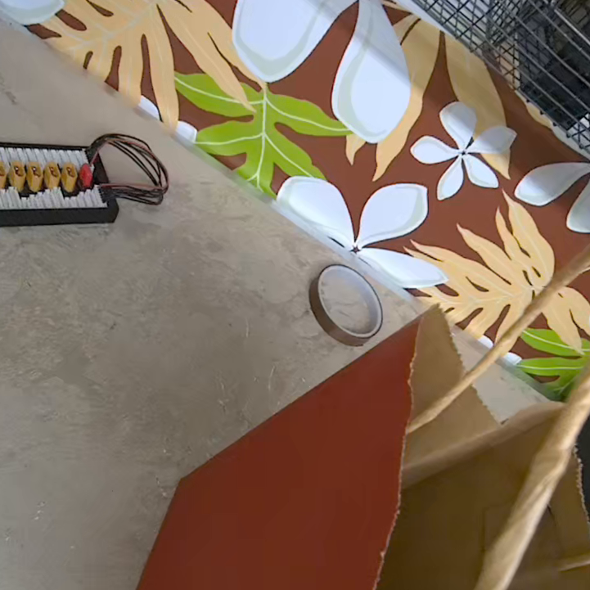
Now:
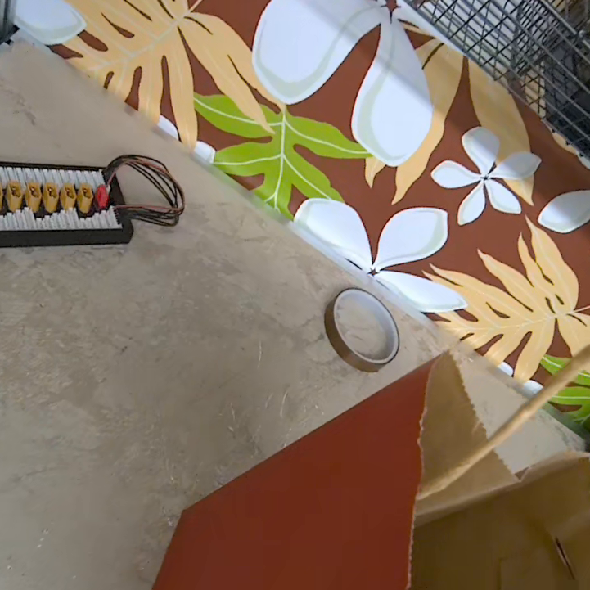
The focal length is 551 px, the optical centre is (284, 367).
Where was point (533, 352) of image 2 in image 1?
[512, 325]
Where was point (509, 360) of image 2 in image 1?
[489, 333]
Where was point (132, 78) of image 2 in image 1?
[112, 58]
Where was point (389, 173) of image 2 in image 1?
[369, 150]
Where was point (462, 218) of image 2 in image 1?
[441, 193]
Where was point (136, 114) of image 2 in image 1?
[116, 94]
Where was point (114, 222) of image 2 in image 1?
[99, 201]
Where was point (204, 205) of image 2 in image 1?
[187, 184]
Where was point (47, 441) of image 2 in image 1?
[40, 416]
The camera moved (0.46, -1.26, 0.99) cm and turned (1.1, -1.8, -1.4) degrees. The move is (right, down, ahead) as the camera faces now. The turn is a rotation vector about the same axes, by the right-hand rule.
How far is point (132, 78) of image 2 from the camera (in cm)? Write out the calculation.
Same point in image 1: (112, 58)
Lens distortion: small, but non-square pixels can throw off triangulation
Estimated depth ≈ 57.5 cm
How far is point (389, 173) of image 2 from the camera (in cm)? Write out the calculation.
Same point in image 1: (369, 150)
Lens distortion: small, but non-square pixels can throw off triangulation
Estimated depth ≈ 57.2 cm
